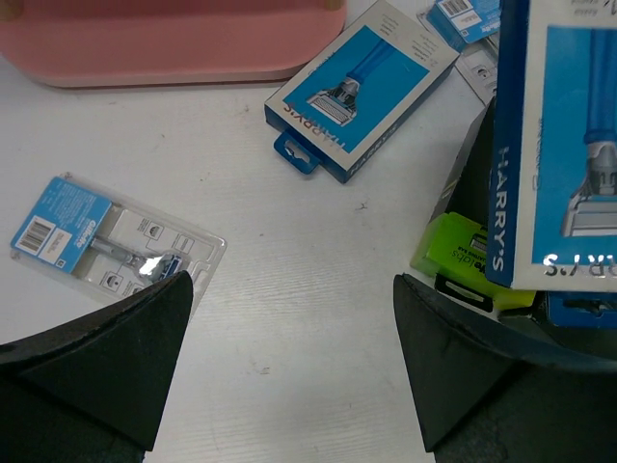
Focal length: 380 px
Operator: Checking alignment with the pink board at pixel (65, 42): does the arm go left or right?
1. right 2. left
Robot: 2
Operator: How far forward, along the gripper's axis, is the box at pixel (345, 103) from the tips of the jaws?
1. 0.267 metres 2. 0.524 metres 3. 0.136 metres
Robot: 1
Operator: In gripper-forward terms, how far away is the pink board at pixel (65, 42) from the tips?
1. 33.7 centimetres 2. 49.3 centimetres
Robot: 1
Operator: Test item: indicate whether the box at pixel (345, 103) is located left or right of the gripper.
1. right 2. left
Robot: 1
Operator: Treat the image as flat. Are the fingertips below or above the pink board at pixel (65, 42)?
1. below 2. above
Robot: 1
